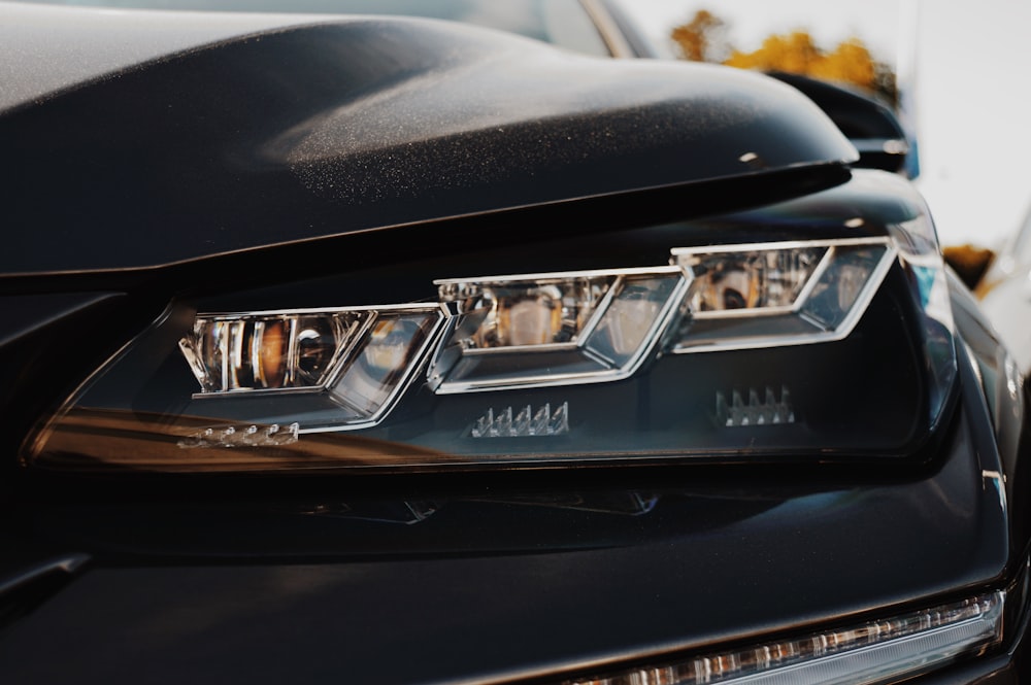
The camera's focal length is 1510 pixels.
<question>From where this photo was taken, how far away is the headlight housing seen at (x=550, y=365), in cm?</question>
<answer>84.4</answer>
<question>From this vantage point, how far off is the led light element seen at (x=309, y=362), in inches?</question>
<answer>32.6</answer>
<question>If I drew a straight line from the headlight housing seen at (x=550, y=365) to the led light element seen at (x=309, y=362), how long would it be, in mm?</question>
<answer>133</answer>
